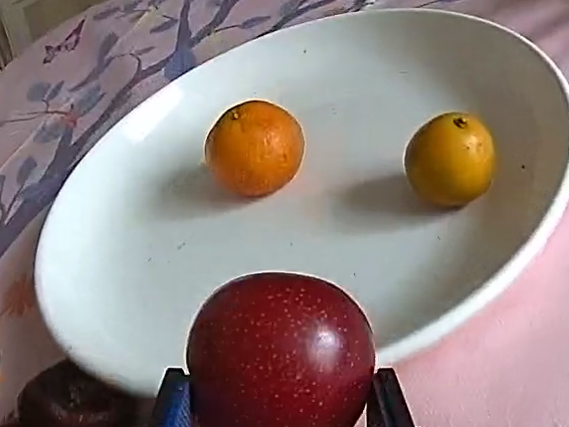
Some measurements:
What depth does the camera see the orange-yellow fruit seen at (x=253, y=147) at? ~0.280 m
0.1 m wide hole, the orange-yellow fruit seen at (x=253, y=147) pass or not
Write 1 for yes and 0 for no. 1
